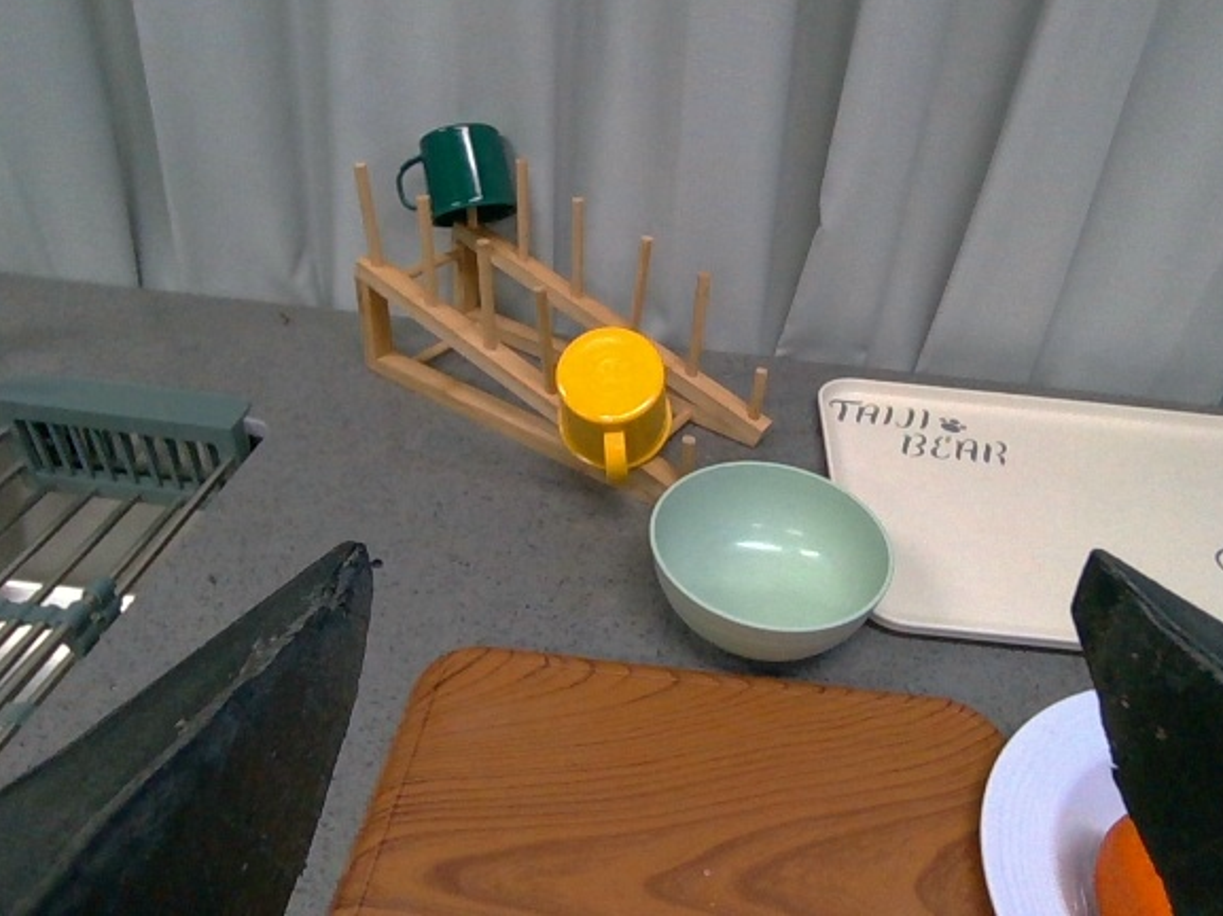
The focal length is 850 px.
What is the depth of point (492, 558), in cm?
52.9
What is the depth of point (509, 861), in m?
0.360
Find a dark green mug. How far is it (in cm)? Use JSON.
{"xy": [465, 170], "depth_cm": 67.7}
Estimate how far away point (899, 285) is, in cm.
73.1
